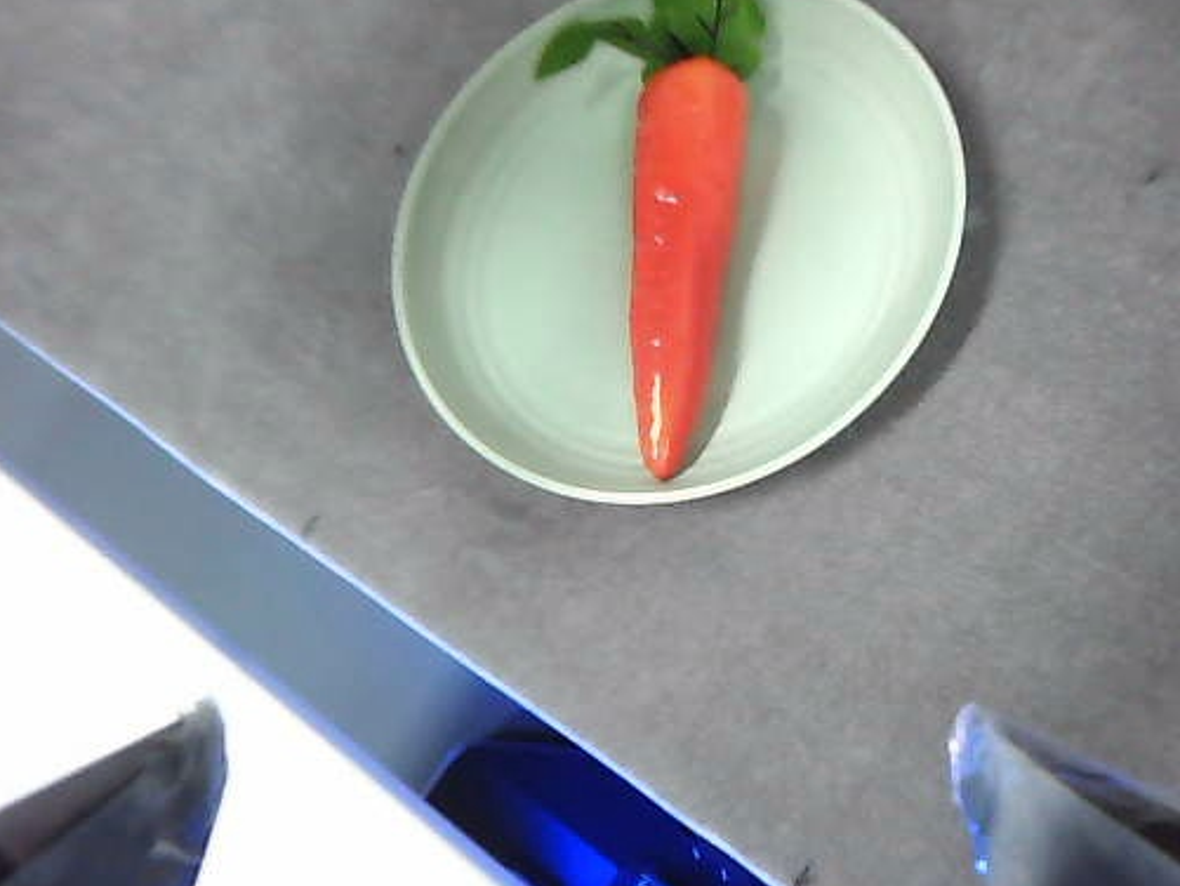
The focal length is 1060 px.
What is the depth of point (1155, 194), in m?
0.34
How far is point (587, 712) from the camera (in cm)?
35.4
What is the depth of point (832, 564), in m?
0.34
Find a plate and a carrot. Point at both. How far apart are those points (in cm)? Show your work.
Plate: pixel (863, 279), depth: about 35.9 cm
Carrot: pixel (677, 227), depth: about 34.5 cm
Offset in the image plane: about 6.5 cm
Depth offset = 35.9 - 34.5 = 1.4 cm
Distance = sqrt(offset in the image plane^2 + depth offset^2) = sqrt(6.5^2 + 1.4^2) = 6.6 cm
